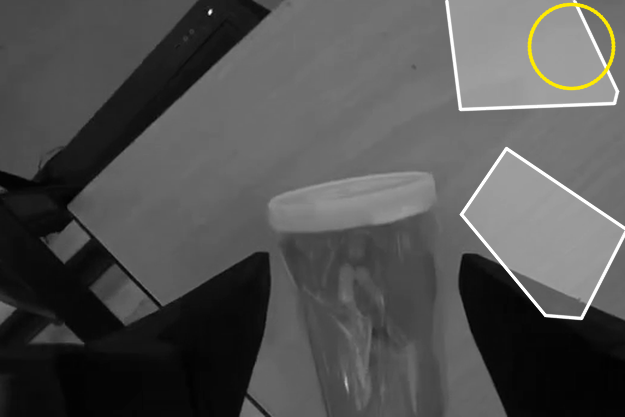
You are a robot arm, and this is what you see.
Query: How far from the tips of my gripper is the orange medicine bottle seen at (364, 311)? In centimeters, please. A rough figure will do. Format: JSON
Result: {"answer_cm": 1}
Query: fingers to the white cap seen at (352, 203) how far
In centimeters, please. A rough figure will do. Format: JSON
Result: {"answer_cm": 2}
